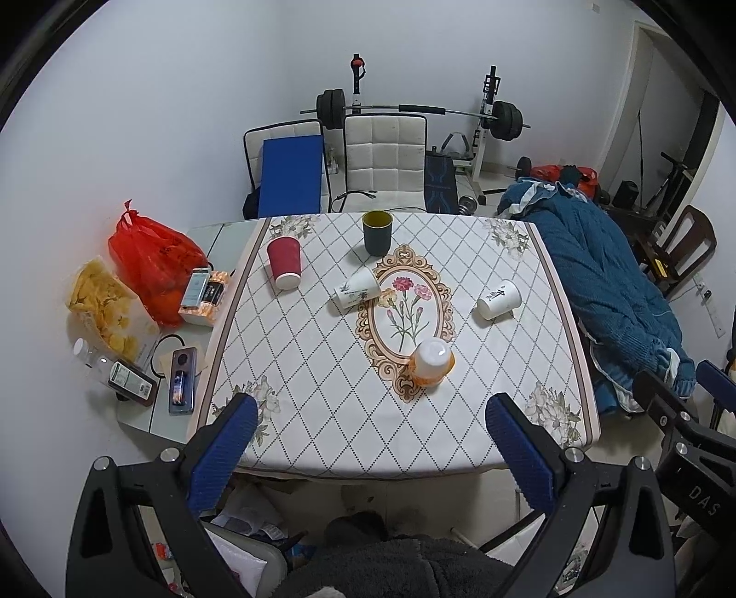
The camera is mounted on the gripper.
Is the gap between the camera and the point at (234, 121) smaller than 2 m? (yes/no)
Yes
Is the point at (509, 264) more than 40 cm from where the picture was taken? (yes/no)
Yes
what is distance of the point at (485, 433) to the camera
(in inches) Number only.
18.6
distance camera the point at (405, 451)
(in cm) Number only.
46.2
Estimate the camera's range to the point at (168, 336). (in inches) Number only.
23.8
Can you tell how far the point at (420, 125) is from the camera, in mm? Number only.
1105
